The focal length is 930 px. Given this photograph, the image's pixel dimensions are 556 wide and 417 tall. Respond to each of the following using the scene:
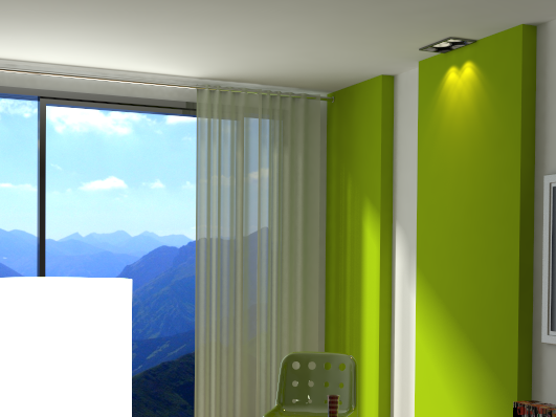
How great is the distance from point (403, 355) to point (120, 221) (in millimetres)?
7194

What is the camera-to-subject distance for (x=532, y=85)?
5.31m

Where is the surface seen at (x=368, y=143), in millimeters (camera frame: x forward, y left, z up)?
(6924, -669, 482)

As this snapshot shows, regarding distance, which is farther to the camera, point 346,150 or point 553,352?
point 346,150

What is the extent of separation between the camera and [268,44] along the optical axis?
19.4ft

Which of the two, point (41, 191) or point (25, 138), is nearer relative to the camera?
point (41, 191)

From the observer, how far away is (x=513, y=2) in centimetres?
488

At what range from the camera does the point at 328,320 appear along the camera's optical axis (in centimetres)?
743

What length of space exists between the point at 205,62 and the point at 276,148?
1065 millimetres

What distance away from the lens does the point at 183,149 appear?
13.1 meters

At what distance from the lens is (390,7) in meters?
5.02

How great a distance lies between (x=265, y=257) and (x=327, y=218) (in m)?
0.67

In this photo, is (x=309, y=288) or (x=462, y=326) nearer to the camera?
(x=462, y=326)

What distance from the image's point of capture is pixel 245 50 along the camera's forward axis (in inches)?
240

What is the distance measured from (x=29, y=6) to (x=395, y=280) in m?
3.11

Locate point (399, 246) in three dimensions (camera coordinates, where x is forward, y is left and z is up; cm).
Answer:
(664, -87, -27)

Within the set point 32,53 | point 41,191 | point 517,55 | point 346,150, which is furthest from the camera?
point 346,150

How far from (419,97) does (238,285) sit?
199 centimetres

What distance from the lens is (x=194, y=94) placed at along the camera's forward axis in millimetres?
7144

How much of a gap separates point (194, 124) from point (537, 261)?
846 cm

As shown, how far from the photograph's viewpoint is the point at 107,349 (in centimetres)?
175

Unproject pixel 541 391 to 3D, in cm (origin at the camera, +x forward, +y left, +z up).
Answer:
(514, -149, -103)

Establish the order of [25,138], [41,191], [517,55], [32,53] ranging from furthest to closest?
1. [25,138]
2. [41,191]
3. [32,53]
4. [517,55]
